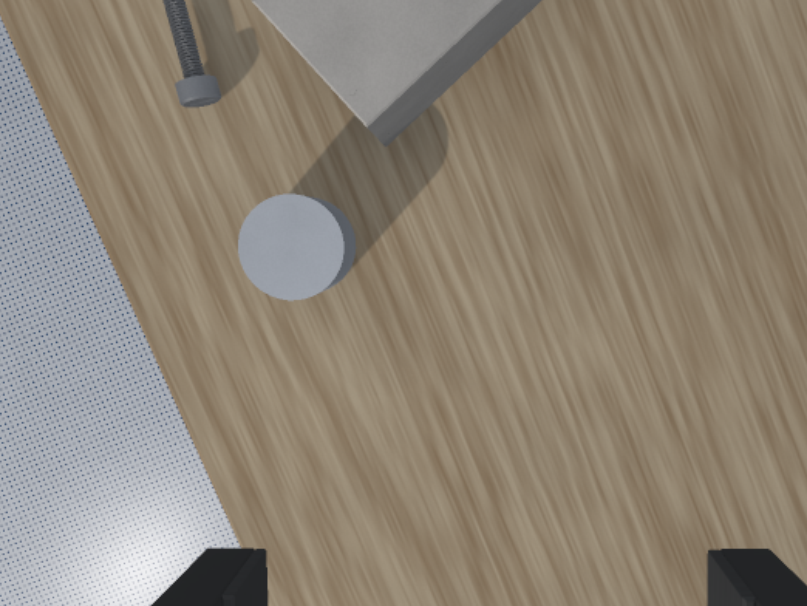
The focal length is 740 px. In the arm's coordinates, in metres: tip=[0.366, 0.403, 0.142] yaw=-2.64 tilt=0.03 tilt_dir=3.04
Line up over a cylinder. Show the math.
Cylinder: pixel (296, 246)
Where the gripper would land: (471, 369)
Gap right in the picture ≈ -0.062 m
Gap up in the picture ≈ 0.050 m
Picture right, in the arm's axes = (cos(yaw), sin(yaw)) = (cos(-2.64), sin(-2.64)) = (-0.877, -0.481)
Picture up, in the arm's axes = (-sin(yaw), cos(yaw)) = (0.481, -0.877)
Move = gap right * picture right + gap up * picture up = -0.062 * (-0.877, -0.481) + 0.050 * (0.481, -0.877) = (0.078, -0.014) m
New position = tip + move = (0.366, 0.403) + (0.078, -0.014) = (0.444, 0.389) m
Length of the move = sqrt(0.078^2 + (-0.014)^2) = 0.079 m
Lined up to begin with (within 0.02 m)? 0.079 >= 0.02, so no
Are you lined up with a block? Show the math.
Block: pixel (412, 8)
Where the gripper would land: (471, 369)
Gap right in the picture ≈ -0.017 m
Gap up in the picture ≈ 0.122 m
Picture right, in the arm's axes = (cos(yaw), sin(yaw)) = (cos(-2.64), sin(-2.64)) = (-0.877, -0.481)
Picture up, in the arm's axes = (-sin(yaw), cos(yaw)) = (0.481, -0.877)
Move = gap right * picture right + gap up * picture up = -0.017 * (-0.877, -0.481) + 0.122 * (0.481, -0.877) = (0.074, -0.099) m
New position = tip + move = (0.366, 0.403) + (0.074, -0.099) = (0.440, 0.304) m
Length of the move = sqrt(0.074^2 + (-0.099)^2) = 0.124 m
Lined up (within 0.02 m)? 0.124 >= 0.02, so no
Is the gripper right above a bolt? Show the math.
Bolt: pixel (187, 53)
Where the gripper would land: (471, 369)
Gap right in the picture ≈ -0.104 m
Gap up in the picture ≈ 0.121 m
Picture right, in the arm's axes = (cos(yaw), sin(yaw)) = (cos(-2.64), sin(-2.64)) = (-0.877, -0.481)
Picture up, in the arm's axes = (-sin(yaw), cos(yaw)) = (0.481, -0.877)
Move = gap right * picture right + gap up * picture up = -0.104 * (-0.877, -0.481) + 0.121 * (0.481, -0.877) = (0.149, -0.056) m
New position = tip + move = (0.366, 0.403) + (0.149, -0.056) = (0.515, 0.347) m
Length of the move = sqrt(0.149^2 + (-0.056)^2) = 0.159 m
Lined up (within 0.02 m)? 0.159 >= 0.02, so no
